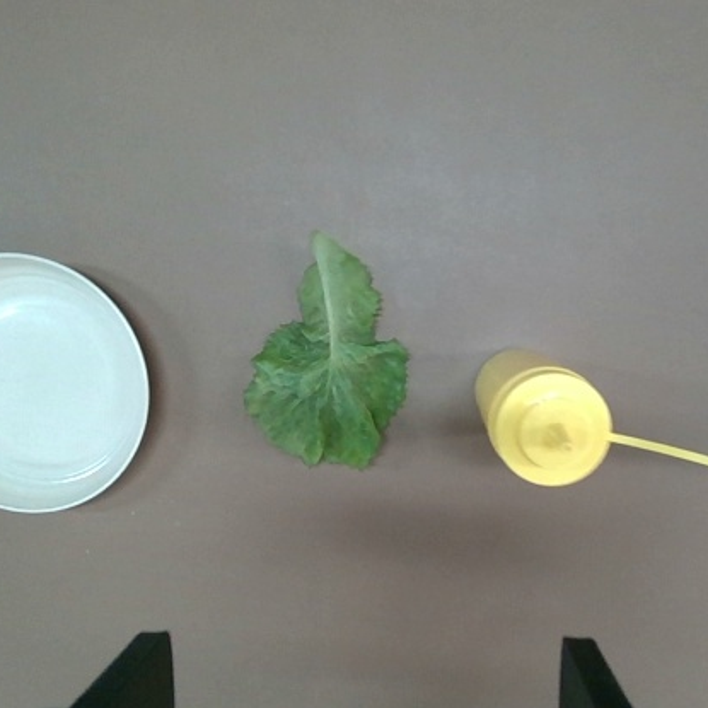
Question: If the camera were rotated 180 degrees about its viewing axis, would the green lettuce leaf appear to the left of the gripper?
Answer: no

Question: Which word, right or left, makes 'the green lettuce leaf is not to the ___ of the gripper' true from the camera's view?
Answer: right

